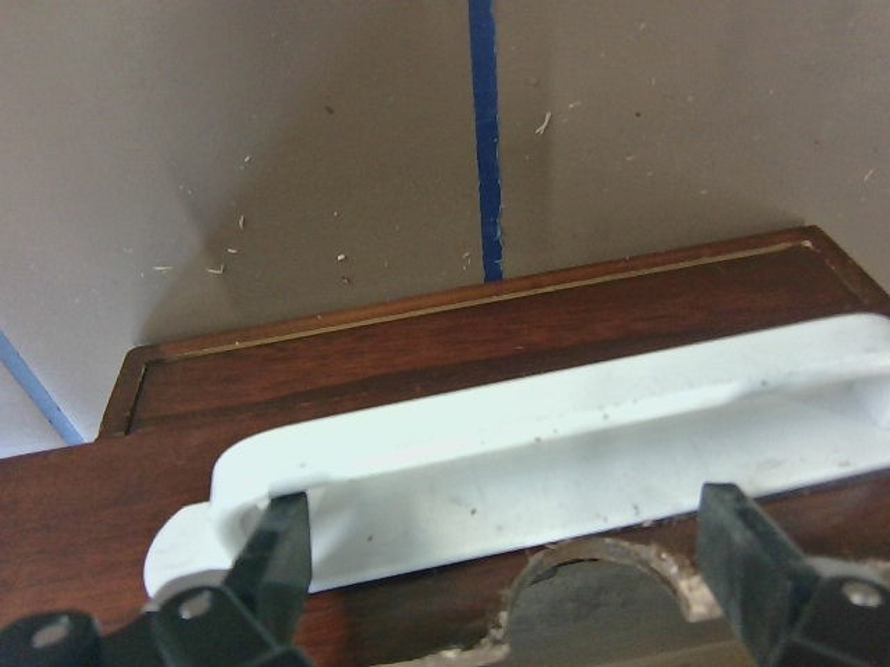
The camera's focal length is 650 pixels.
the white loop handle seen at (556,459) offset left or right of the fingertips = 1.5 cm right
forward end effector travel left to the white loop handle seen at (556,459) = 1.4 cm
